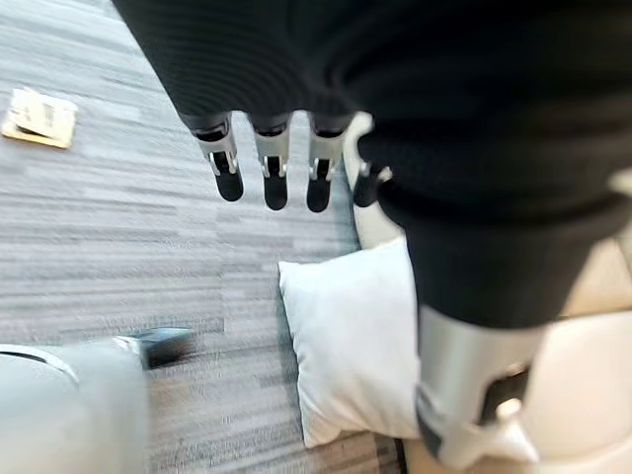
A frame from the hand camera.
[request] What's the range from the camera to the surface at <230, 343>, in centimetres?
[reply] Its depth is about 61.6 centimetres.
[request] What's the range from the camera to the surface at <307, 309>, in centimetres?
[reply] Its depth is about 66.1 centimetres.
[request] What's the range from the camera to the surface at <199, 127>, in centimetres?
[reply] Its depth is about 12.1 centimetres.
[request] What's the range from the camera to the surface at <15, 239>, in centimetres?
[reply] Its depth is about 49.0 centimetres.
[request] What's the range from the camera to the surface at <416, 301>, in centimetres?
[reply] Its depth is about 7.7 centimetres.
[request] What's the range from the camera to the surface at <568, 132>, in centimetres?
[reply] Its depth is about 4.5 centimetres.
